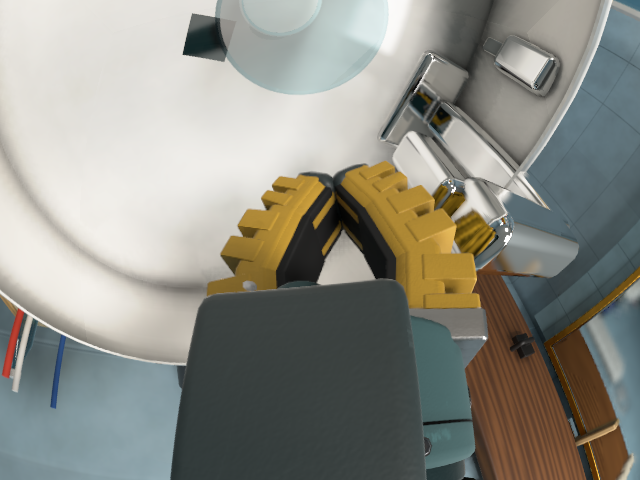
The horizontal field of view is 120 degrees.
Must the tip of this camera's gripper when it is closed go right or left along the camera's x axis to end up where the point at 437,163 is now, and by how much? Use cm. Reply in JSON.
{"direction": "right", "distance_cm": 4.6}

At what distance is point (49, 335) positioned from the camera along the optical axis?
0.529 meters

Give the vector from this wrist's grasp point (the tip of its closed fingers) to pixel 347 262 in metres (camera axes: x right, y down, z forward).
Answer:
(0.024, 0.039, 0.228)

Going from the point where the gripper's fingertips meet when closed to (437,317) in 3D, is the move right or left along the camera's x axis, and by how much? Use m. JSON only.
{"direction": "right", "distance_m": 0.022}

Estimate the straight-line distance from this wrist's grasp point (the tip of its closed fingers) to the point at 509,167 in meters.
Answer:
0.148

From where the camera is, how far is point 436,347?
6.1cm

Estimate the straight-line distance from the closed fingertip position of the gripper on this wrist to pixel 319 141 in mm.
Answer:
176

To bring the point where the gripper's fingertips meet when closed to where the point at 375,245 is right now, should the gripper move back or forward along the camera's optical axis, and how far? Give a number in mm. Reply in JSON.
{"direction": "back", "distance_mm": 31}

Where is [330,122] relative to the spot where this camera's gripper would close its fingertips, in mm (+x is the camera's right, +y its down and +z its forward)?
(2, -97, 141)

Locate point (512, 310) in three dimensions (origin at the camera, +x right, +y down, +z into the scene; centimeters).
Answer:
(88.7, 32.5, 119.5)

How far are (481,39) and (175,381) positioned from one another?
826 millimetres

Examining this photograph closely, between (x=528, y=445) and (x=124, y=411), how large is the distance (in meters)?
1.224

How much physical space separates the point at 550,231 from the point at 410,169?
0.082 m

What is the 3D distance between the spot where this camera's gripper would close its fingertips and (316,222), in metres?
0.018

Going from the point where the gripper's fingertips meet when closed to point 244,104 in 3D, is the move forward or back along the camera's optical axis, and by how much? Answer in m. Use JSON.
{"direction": "forward", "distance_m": 0.111}

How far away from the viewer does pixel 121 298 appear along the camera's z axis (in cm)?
34.6

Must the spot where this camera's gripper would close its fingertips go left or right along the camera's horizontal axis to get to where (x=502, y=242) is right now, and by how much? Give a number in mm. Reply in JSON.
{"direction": "right", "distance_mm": 67}

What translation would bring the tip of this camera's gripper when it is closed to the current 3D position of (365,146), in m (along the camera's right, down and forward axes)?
(0.038, -0.082, 0.169)

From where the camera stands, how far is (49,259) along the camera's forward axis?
0.847 feet

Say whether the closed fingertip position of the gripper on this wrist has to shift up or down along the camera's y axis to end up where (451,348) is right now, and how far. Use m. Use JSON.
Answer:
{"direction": "down", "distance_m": 0.038}
